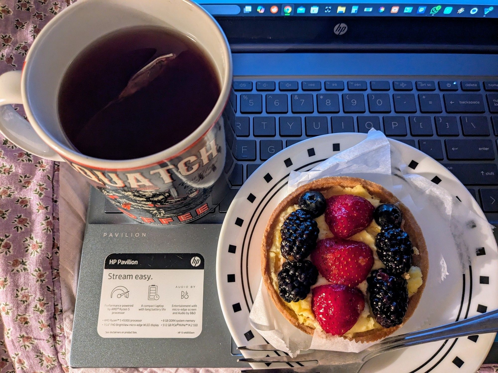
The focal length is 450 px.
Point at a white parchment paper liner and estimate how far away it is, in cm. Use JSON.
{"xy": [428, 215], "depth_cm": 28.0}
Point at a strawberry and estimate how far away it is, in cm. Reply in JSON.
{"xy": [343, 260], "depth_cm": 25.4}
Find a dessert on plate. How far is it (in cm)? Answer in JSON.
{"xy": [343, 258], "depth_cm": 25.4}
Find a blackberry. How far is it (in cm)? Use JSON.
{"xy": [387, 298], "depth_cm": 24.2}
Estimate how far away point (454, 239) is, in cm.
27.4
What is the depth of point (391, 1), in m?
0.308
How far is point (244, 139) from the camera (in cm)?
30.3
